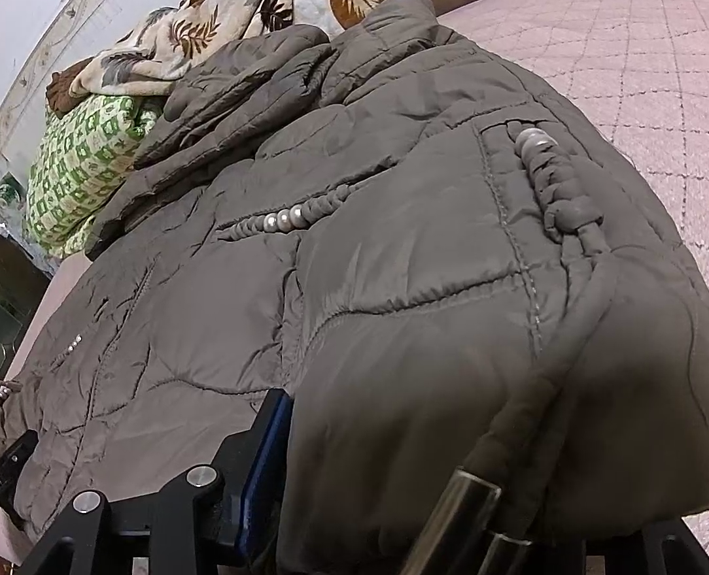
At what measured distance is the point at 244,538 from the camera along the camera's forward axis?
6.1 cm

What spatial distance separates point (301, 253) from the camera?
0.536ft

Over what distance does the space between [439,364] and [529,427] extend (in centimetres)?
2.2

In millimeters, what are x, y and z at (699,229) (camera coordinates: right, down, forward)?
(116, -21, 97)

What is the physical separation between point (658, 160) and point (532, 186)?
0.275 feet

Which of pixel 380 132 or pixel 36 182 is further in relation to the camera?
pixel 36 182

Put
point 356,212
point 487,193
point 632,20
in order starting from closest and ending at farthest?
point 487,193 → point 356,212 → point 632,20

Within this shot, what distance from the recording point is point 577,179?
0.090m

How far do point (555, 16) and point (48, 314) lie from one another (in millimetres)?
934

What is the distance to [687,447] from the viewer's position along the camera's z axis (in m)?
0.047

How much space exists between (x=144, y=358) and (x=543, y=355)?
176 millimetres

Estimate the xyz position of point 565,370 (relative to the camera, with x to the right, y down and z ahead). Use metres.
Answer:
(0.036, 0.014, 0.060)

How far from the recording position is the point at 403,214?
0.373ft

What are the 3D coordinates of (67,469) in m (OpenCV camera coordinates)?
(-0.155, 0.096, 0.158)

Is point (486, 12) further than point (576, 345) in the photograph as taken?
Yes

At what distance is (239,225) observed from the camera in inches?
8.52

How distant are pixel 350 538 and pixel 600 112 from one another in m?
0.208

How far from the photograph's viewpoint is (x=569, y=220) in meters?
0.080

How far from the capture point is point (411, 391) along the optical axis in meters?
0.074

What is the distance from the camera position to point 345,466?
7.6 centimetres

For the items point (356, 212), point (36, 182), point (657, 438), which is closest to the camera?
point (657, 438)

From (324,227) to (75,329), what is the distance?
11.51 inches

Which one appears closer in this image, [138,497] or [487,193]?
[138,497]
